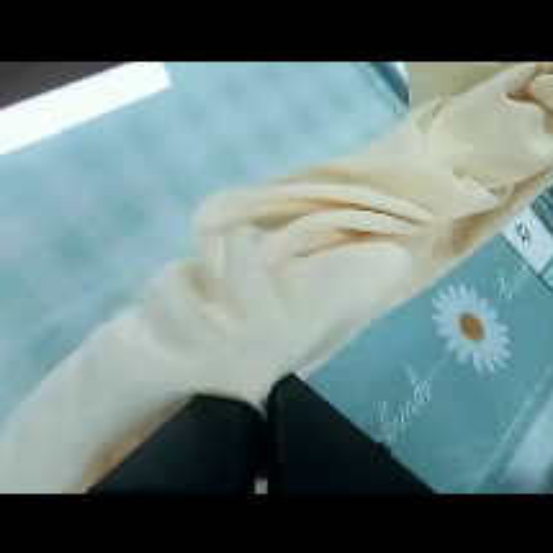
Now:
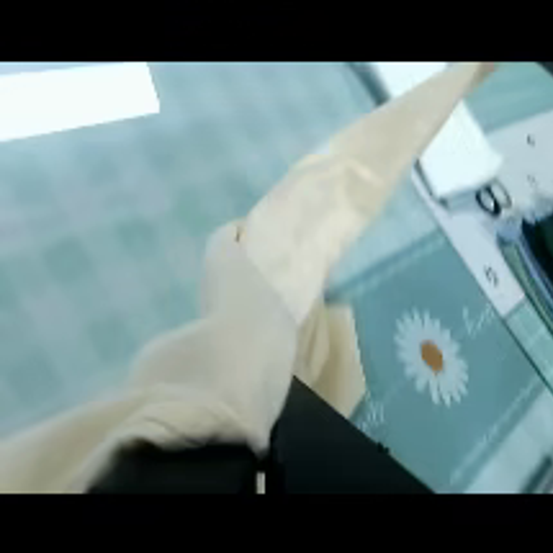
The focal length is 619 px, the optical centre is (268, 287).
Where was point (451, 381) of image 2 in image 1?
[492, 347]
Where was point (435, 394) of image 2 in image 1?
[478, 362]
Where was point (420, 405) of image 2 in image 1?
[464, 376]
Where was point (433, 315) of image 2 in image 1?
[468, 286]
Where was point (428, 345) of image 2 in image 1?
[466, 317]
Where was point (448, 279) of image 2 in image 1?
[480, 245]
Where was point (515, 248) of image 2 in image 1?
[545, 199]
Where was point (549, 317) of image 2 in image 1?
out of view
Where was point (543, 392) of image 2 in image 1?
out of view
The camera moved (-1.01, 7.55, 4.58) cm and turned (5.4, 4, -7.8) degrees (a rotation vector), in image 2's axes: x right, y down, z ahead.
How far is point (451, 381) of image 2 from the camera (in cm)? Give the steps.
Same point in image 1: (492, 347)
Lens distortion: small
Corrected for the turn = (492, 347) rotated by (-5.4, -4, 7.8) degrees = (433, 431)
Shift in y = 431 - 381 = 50 px
Pixels from centre = 431 - 287 = 144 px
Depth = (focal length * move down - pixels from centre * move ahead) / shift = (619 * 7.55 - 144 * 4.58) / 50 = (4673.45 - 659.52) / 50 = 4013.93 / 50 = 80.3 cm
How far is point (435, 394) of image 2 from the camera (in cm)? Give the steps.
Same point in image 1: (478, 362)
Lens distortion: small
Corrected for the turn = (478, 362) rotated by (-5.4, -4, 7.8) degrees = (418, 445)
Shift in y = 445 - 394 = 51 px
Pixels from centre = 445 - 287 = 158 px
Depth = (focal length * move down - pixels from centre * move ahead) / shift = (619 * 7.55 - 158 * 4.58) / 51 = (4673.45 - 723.64) / 51 = 3949.81 / 51 = 77.4 cm
